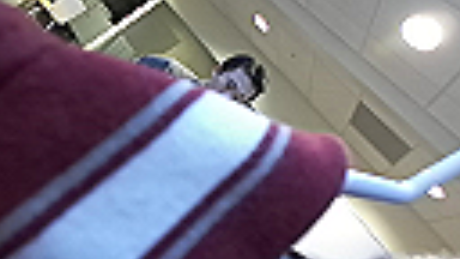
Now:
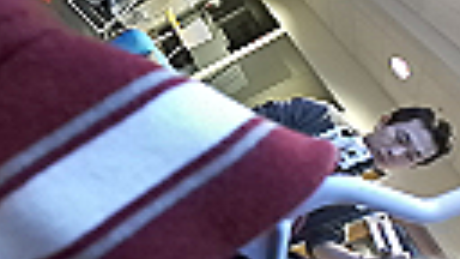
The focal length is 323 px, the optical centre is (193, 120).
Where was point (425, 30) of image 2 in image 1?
out of view
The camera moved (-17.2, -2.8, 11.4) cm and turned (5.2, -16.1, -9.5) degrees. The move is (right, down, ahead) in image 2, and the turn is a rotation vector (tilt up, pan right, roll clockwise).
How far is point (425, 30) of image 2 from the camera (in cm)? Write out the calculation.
In image 1: out of view, so can't triangulate
Estimated depth ≈ 237.3 cm
